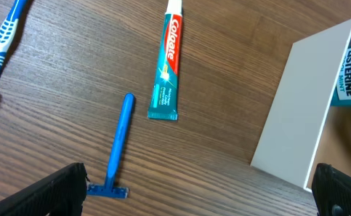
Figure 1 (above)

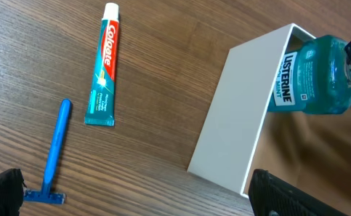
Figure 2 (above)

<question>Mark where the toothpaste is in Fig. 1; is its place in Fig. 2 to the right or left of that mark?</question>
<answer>left</answer>
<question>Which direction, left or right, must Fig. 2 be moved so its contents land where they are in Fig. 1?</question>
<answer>right</answer>
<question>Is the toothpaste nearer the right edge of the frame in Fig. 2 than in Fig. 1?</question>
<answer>no</answer>
